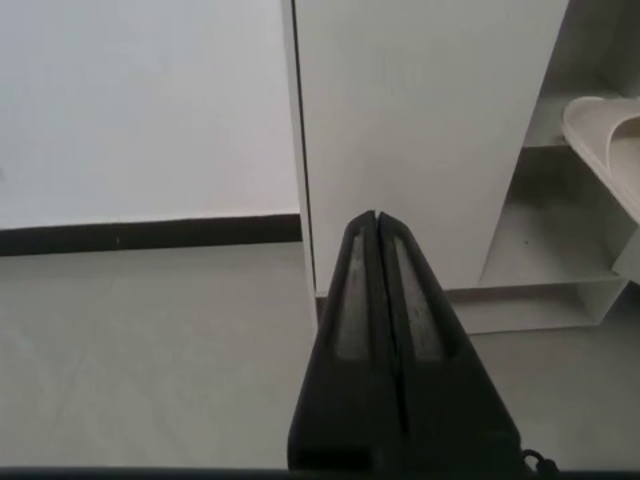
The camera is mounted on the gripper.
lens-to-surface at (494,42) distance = 382mm.
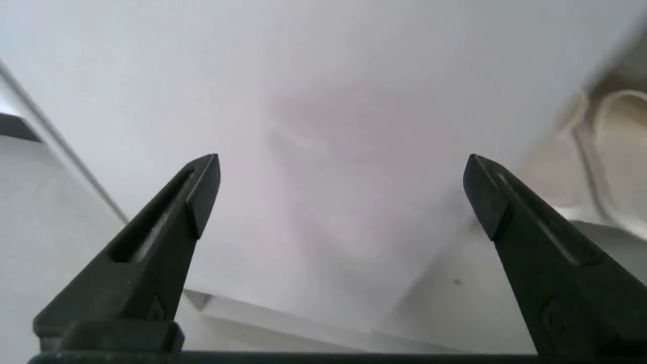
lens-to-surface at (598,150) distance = 282mm.
